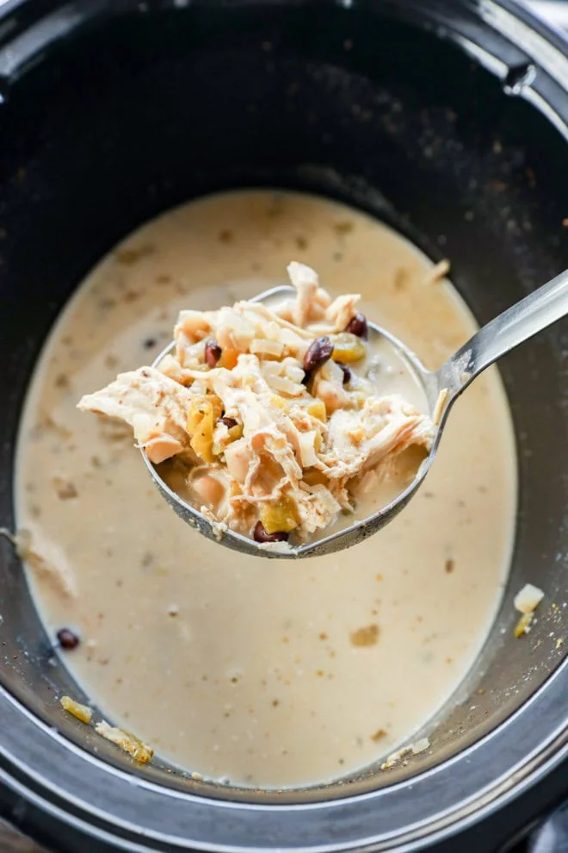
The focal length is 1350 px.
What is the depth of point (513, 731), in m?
0.423
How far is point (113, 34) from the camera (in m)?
0.524
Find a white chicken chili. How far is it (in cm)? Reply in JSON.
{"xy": [218, 604], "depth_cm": 51.6}
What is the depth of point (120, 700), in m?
0.502
